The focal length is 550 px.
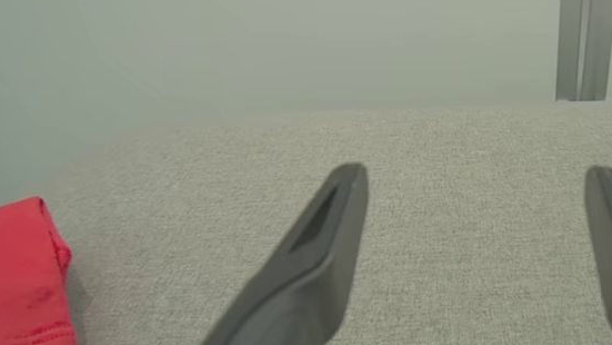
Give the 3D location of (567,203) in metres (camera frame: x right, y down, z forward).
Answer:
(0.163, 0.020, 0.316)

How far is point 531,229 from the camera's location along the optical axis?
30.2 cm

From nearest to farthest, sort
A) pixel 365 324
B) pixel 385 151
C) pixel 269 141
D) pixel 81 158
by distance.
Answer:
pixel 365 324 < pixel 385 151 < pixel 269 141 < pixel 81 158

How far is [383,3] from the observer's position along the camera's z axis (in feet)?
2.504

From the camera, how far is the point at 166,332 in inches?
11.95

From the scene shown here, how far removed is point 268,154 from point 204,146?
2.59 inches

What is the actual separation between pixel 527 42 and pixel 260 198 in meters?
0.530

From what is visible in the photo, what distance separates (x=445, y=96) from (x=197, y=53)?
0.375 meters

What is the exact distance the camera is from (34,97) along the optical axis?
3.195 ft

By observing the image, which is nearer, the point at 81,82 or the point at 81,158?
the point at 81,158

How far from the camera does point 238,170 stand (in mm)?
440

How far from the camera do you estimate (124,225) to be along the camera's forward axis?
15.93 inches

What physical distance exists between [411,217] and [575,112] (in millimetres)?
208

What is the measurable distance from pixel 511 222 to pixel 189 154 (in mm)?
280

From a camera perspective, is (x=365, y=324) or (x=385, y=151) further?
(x=385, y=151)

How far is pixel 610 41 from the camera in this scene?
69.6cm

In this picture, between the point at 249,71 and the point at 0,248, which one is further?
the point at 249,71

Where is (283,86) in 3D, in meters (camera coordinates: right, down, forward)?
(-0.030, -0.133, 0.864)

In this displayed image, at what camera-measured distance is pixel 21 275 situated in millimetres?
295

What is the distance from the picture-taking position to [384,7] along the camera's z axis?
765 mm

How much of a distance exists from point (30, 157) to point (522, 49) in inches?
32.48

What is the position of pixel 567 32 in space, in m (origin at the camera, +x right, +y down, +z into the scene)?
(0.370, -0.204, 0.714)

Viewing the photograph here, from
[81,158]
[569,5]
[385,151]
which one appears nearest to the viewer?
[385,151]
